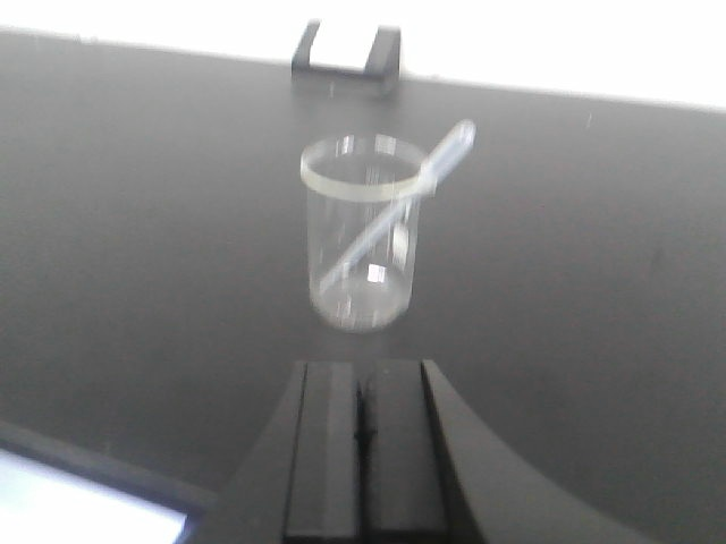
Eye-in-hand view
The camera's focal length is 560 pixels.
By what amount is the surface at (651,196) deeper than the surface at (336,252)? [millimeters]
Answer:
about 186 millimetres
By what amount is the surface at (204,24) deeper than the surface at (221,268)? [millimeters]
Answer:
about 527 millimetres
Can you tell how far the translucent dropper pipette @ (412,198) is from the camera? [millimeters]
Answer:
about 326 millimetres
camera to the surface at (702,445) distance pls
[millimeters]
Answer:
about 283 millimetres
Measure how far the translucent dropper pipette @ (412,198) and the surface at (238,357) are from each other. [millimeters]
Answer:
about 136 millimetres
